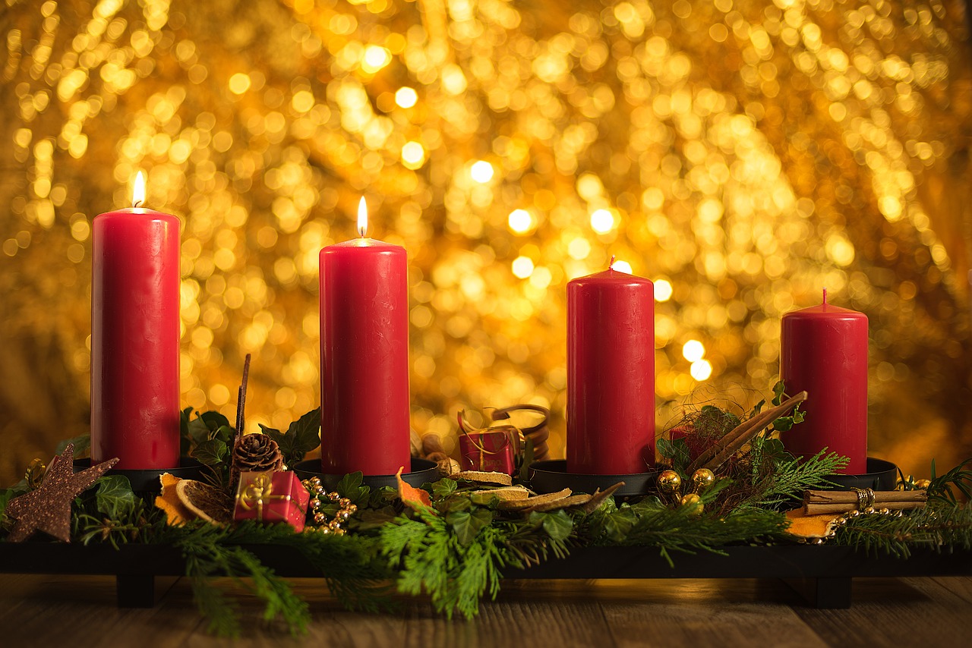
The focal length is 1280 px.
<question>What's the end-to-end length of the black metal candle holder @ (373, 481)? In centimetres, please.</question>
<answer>~10.8 cm</answer>
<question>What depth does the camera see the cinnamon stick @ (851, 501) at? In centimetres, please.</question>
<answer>~94.2 cm</answer>
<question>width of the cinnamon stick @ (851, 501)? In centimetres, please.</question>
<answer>~1.1 cm</answer>
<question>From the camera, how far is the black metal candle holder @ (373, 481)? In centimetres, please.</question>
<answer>~94.4 cm</answer>
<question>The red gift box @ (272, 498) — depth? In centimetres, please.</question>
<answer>~89.7 cm</answer>
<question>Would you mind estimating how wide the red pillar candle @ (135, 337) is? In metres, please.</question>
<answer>~0.064 m</answer>
